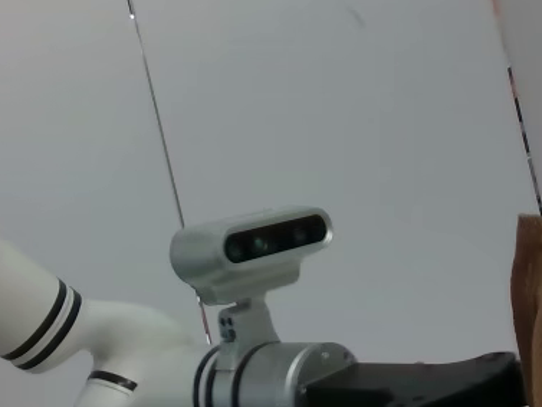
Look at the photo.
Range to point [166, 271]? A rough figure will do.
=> I'd estimate 89 centimeters.
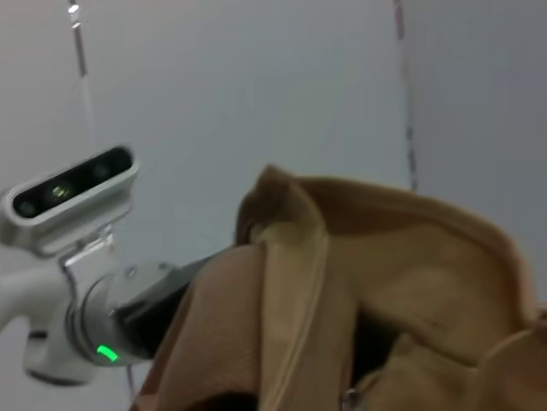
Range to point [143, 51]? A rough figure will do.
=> I'd estimate 82 centimeters.
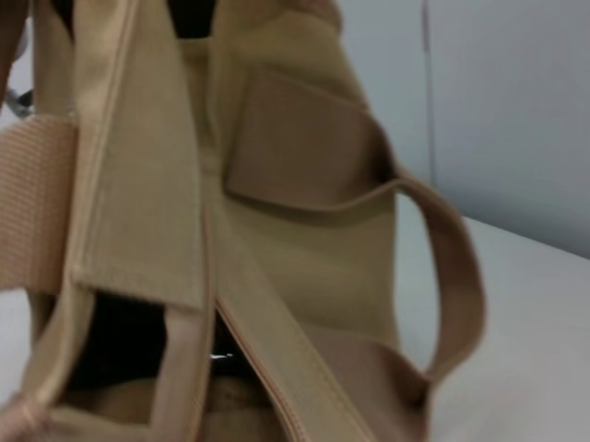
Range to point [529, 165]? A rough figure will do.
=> I'd estimate 58 centimeters.
